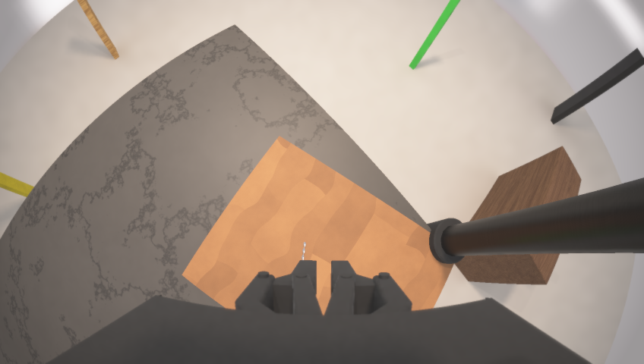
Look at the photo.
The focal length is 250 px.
Is the spot at pixel <525, 199> more in the foreground than the spot at pixel <434, 202>?
=> yes
Is the spot at pixel <100, 181> more in the foreground than the spot at pixel <276, 45>?
=> yes
Is the spot at pixel <211, 220> more in the foreground than the spot at pixel <442, 103>?
=> yes
Please tell me the depth of the spot at pixel <408, 208> as seen from the camera. Report lengths in m. A rough figure will do.
=> approx. 0.46m
dist the spot at pixel <434, 202> to the spot at pixel <100, 181>? Report lengths in m. A rough figure will do.
=> approx. 1.61m
